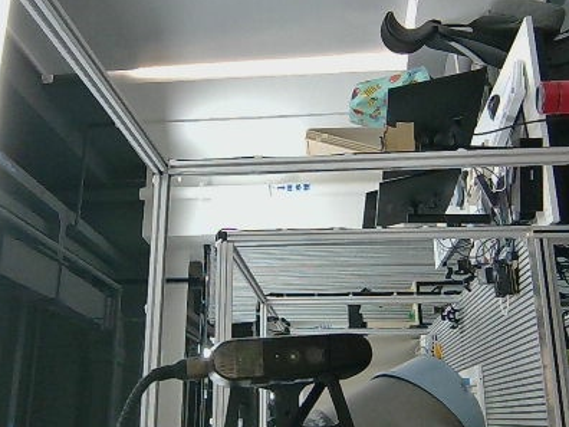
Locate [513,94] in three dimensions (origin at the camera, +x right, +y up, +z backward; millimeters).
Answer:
(787, 411, -2318)

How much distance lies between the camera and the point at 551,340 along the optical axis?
1921 millimetres

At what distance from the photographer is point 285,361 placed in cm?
34.9

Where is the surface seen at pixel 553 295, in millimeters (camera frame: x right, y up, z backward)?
(778, -237, -1958)

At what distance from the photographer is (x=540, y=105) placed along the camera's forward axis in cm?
136.5

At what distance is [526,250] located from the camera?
6.748 ft

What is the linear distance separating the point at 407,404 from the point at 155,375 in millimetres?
173

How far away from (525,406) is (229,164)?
1264mm

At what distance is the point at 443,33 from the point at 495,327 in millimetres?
1189

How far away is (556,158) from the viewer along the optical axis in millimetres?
1446

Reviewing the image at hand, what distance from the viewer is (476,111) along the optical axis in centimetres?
228.5

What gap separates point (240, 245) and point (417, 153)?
0.887 m

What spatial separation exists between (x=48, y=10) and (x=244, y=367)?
0.757m

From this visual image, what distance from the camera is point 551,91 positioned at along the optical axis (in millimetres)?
1313

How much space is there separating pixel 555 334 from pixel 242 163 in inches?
41.18

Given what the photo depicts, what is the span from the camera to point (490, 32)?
8.738ft

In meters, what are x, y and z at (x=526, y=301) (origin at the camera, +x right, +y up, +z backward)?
(0.743, -0.270, -2.078)

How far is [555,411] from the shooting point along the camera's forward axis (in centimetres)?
187.2
